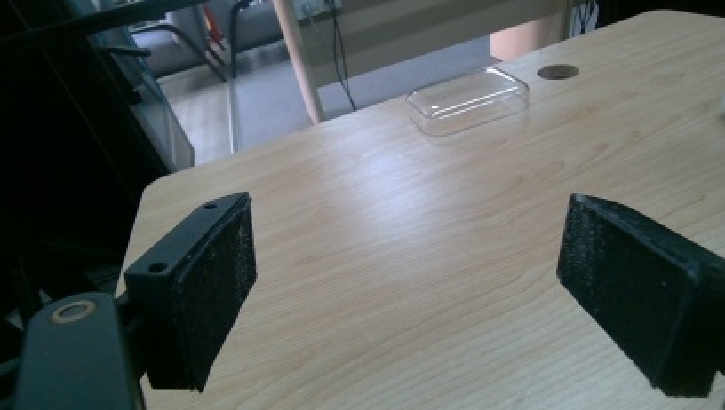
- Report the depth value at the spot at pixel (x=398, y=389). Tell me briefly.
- The camera is 22.4 cm from the spot at pixel (x=398, y=389).
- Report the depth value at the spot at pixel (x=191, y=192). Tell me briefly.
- The camera is 46.1 cm from the spot at pixel (x=191, y=192).
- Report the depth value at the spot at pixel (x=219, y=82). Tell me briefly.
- The camera is 302.8 cm from the spot at pixel (x=219, y=82).
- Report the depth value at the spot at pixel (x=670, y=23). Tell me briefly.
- The camera is 52.3 cm from the spot at pixel (x=670, y=23).
